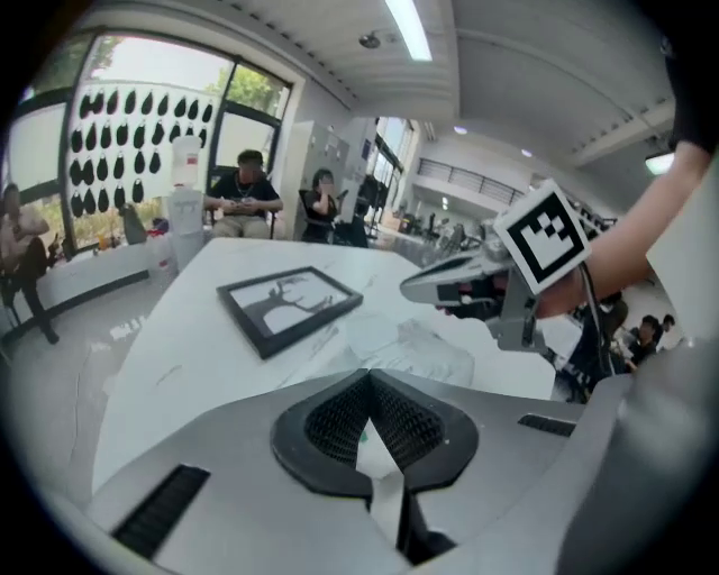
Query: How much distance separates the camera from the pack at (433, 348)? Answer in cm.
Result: Maybe 20.6 centimetres.
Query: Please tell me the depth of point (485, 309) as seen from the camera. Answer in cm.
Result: Its depth is about 16.6 centimetres.
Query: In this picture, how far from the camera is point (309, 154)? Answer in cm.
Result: 181.9 centimetres or so.
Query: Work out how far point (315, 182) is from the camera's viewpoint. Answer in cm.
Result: It's roughly 179.9 centimetres from the lens.
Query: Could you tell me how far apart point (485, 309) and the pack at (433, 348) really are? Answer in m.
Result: ~0.083 metres
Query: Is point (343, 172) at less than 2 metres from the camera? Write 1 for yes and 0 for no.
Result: 0
